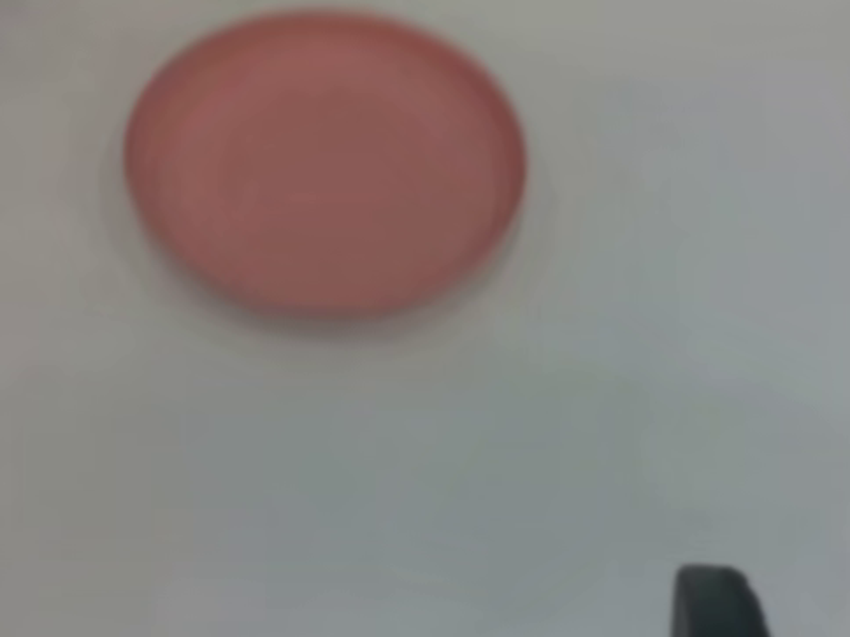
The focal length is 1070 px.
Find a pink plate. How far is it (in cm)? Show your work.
Location: (325, 162)
Edges: (125, 164), (525, 164)
Span in the image = 525 - 125 = 400 px
Real span ~ 20.4 cm
Depth = focal length * real span / span in the image = 1070 * 20.4 / 400 = 54.6 cm
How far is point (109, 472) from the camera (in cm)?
46.5
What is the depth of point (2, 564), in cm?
43.9
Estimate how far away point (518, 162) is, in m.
0.57
